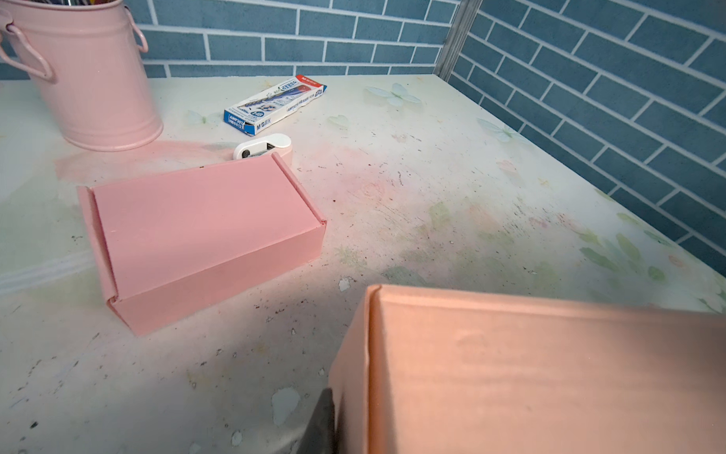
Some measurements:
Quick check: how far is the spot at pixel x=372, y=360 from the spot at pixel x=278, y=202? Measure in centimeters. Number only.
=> 19
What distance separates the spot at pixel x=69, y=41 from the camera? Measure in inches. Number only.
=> 8
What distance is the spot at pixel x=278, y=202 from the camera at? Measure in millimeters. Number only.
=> 232
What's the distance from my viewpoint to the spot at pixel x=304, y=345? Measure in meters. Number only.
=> 0.20
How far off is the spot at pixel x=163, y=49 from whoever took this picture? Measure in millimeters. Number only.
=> 407
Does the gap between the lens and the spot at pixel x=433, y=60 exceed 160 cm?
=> No.
